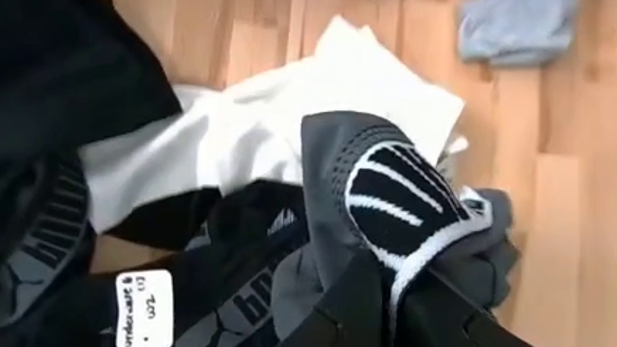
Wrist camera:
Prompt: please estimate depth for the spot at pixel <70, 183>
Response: Its depth is about 11.7 in.

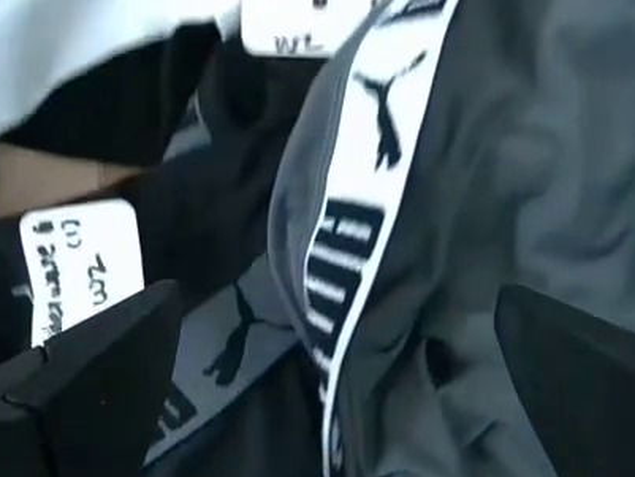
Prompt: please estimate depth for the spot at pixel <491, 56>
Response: Its depth is about 6.0 in.

